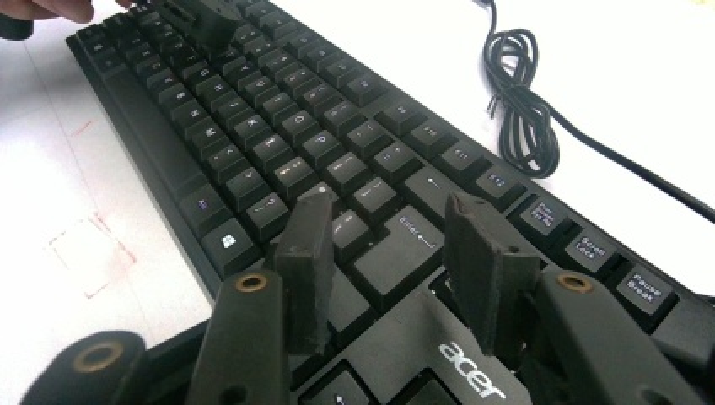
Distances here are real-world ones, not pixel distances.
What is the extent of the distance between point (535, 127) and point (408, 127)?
0.194 feet

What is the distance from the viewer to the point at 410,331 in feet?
0.40

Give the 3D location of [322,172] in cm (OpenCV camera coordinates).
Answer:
(-1.5, -1.3, 16.2)

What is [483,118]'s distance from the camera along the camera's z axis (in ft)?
0.67

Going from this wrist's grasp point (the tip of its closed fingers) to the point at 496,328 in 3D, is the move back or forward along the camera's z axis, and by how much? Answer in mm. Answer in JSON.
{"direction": "back", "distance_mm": 37}

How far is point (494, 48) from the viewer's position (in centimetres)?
22.8

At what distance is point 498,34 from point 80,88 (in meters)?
0.28

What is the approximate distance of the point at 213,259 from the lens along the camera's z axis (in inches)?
5.62

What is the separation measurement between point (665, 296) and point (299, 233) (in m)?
0.12

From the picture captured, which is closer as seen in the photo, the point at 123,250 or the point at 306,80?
the point at 123,250

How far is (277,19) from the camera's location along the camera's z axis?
23.5 centimetres

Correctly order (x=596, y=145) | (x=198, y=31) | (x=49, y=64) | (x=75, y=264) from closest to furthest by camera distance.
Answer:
1. (x=596, y=145)
2. (x=75, y=264)
3. (x=198, y=31)
4. (x=49, y=64)

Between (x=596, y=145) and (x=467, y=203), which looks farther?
(x=596, y=145)

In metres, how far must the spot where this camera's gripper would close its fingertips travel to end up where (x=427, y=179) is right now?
0.05

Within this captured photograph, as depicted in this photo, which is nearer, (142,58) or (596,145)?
(596,145)

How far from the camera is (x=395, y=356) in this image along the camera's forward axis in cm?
11.8

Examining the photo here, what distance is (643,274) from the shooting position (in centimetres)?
12.3

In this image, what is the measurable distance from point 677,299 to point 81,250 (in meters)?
0.24

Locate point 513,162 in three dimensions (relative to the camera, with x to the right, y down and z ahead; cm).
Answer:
(7.5, -1.9, 17.5)

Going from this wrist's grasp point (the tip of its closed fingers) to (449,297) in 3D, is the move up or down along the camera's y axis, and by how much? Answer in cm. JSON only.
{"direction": "down", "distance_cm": 2.7}

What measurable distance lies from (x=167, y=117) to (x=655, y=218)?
242mm

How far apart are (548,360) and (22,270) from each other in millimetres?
210

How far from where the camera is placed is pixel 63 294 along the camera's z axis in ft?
0.51

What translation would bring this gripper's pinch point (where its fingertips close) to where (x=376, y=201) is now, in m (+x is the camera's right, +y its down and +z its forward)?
(-0.001, -0.007, 0.035)

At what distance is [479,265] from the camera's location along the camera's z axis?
0.260 ft

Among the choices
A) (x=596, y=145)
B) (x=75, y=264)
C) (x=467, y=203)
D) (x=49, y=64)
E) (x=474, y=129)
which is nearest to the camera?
(x=467, y=203)

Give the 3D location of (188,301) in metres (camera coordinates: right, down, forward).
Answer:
(-0.070, 0.041, 0.152)
